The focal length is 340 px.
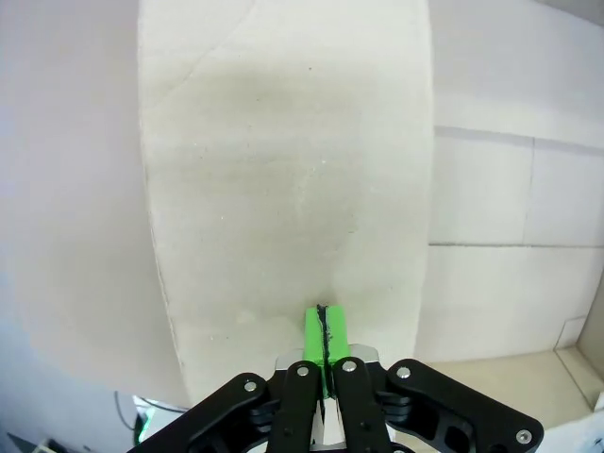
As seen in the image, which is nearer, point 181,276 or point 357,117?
point 357,117

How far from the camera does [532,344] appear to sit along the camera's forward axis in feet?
0.959

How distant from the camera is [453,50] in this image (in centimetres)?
22.0

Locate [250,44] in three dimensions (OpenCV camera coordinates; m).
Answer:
(-0.022, -0.082, 0.135)

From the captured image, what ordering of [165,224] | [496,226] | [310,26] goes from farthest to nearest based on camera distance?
[496,226], [165,224], [310,26]

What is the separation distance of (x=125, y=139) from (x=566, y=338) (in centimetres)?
50.0

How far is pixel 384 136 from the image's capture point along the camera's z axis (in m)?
0.144

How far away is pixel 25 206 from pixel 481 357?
0.525 metres

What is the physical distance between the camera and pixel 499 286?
0.275 m

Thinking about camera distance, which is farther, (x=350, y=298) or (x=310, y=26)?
(x=350, y=298)

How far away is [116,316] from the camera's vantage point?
0.326m

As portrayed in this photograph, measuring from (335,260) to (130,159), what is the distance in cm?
21.4

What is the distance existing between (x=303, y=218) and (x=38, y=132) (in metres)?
0.313

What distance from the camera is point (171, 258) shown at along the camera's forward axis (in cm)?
16.7

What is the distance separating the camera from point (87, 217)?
0.294 meters

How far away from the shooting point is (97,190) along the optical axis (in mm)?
284

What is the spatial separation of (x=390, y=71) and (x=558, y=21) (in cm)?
23.0

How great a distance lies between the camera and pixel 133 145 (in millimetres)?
268

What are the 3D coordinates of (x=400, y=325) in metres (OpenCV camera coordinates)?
(0.053, 0.049, 0.169)

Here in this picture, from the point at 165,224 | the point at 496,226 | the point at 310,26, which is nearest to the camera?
the point at 310,26

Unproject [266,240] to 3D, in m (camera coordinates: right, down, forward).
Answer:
(-0.016, 0.004, 0.161)

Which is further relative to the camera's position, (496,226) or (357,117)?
(496,226)

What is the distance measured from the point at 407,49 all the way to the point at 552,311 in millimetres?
309
